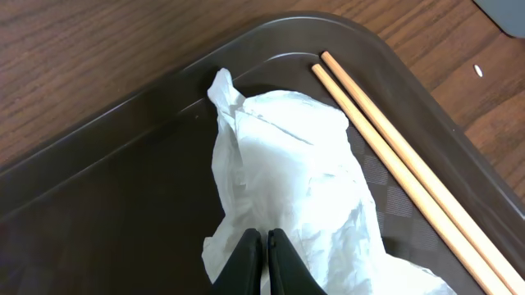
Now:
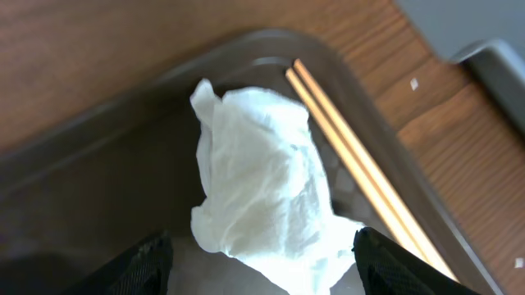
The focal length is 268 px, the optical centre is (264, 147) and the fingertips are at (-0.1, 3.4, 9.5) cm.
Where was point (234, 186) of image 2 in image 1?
[260, 209]
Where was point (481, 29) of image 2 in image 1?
out of view
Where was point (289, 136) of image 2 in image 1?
[325, 148]
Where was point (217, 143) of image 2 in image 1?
[238, 155]
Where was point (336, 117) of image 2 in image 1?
[381, 119]
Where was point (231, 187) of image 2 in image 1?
[256, 211]
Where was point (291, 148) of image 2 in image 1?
[330, 165]
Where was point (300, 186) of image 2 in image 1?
[345, 215]
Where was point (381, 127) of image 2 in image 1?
[444, 127]
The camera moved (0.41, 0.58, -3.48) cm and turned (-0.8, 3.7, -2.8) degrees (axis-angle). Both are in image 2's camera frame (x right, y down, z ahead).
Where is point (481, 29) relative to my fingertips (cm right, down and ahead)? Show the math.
Match in image 1: out of view, so can't triangulate
Depth by eye ≈ 15.7 cm
Right of the camera ≈ 12.9 cm
Down from the camera ≈ -7.1 cm
Offset = (right, down, depth) − fingertips = (12.9, -7.1, 15.7) − (-0.1, 3.4, 9.5) = (13.0, -10.5, 6.2) cm
Between the fingers? no
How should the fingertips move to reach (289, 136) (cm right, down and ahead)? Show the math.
Match in image 1: (325, 148)
Lens distortion: small
Corrected for the turn = (325, 148) rotated by (0.8, -3.7, 2.8) degrees = (307, 147)
Parallax in x = 307 − 289 = 18 px
Pixels from centre = 307 − 264 = 43 px
Depth = (focal length × move right − pixels from centre × move ahead) ÷ parallax = (268 × 0.41 − 43 × (-3.48)) ÷ 18 = (109.88 − (-149.64)) ÷ 18 = 259.52 ÷ 18 = 14.4 cm
Right of the camera = (x − centre x) × depth ÷ focal length = (289 − 264) × 14.4 ÷ 268 = 1.3 cm
Down from the camera = (y − centre y) × depth ÷ focal length = (136 − 147) × 14.4 ÷ 268 = -0.6 cm
Offset = (right, down, depth) − fingertips = (1.3, -0.6, 14.4) − (-0.1, 3.4, 9.5) = (1.4, -4.0, 4.9) cm
Between the fingers? no
